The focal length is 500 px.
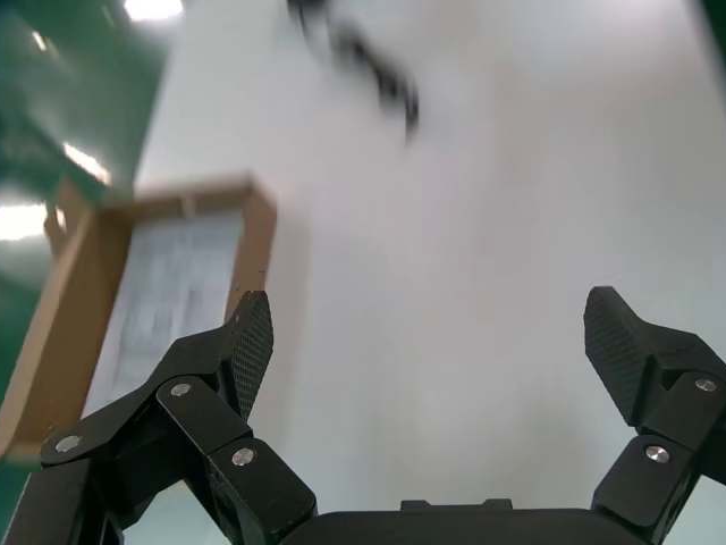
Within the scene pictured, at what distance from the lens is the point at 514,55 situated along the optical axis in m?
0.470

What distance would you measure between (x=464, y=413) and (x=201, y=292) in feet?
0.879

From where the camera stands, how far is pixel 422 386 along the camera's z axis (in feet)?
1.193

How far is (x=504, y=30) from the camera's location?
49.0cm

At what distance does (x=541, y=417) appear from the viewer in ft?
1.078

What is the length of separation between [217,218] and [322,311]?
15.8 centimetres

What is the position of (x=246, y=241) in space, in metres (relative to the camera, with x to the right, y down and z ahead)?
(-0.095, -0.026, 0.416)

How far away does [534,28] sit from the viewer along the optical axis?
18.73 inches

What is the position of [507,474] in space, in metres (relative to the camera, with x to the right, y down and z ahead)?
(0.097, 0.135, 0.322)

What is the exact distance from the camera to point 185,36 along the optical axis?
67.1cm

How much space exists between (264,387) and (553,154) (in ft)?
1.012

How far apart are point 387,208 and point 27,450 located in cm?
35.1

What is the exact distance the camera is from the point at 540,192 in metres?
0.397

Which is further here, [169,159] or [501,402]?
[169,159]

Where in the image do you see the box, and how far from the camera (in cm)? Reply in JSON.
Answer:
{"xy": [73, 342], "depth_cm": 45.9}

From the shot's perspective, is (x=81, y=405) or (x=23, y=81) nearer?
(x=81, y=405)

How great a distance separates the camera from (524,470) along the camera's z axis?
0.319m

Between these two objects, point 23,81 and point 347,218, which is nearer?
point 347,218
